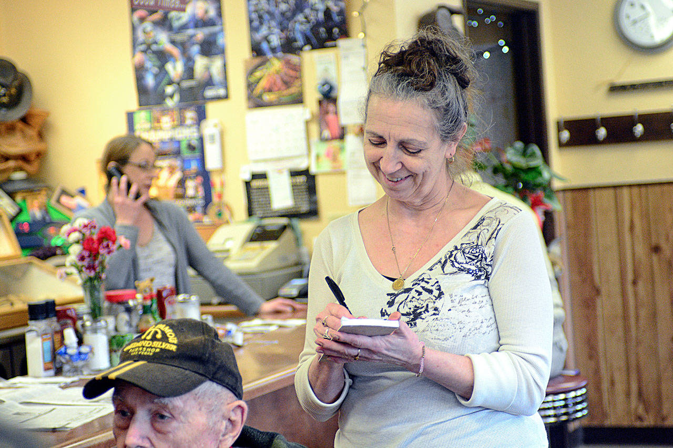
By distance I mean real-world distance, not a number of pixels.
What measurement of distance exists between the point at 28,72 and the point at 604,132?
161 inches

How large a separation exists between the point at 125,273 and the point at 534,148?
7.07ft

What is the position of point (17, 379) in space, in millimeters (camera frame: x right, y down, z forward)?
(-966, 472, 1992)

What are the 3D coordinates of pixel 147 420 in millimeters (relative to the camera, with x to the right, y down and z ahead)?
(-309, 322, 1074)

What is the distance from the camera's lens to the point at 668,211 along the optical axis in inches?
151

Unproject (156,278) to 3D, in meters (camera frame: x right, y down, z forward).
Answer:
(-0.81, 0.24, 2.95)

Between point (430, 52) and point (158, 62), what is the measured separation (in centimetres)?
335

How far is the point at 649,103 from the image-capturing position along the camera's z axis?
159 inches

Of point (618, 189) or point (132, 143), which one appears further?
point (618, 189)

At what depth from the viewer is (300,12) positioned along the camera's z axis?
153 inches

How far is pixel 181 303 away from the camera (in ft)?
7.63

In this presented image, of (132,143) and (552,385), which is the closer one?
(552,385)

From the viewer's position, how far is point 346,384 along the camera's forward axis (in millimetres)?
1443

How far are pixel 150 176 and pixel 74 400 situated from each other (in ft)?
4.56

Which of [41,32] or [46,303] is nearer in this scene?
[46,303]

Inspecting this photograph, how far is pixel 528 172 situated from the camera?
3.46m

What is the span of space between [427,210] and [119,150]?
183 cm

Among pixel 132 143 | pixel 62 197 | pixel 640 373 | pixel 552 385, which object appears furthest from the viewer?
pixel 62 197

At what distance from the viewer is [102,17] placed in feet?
15.1

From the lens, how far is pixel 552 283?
8.14ft

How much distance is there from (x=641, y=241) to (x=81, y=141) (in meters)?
3.83

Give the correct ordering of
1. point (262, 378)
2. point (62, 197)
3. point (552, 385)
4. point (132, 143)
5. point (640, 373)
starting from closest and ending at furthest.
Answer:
point (262, 378) → point (552, 385) → point (132, 143) → point (640, 373) → point (62, 197)

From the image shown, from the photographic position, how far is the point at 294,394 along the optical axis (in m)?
2.15
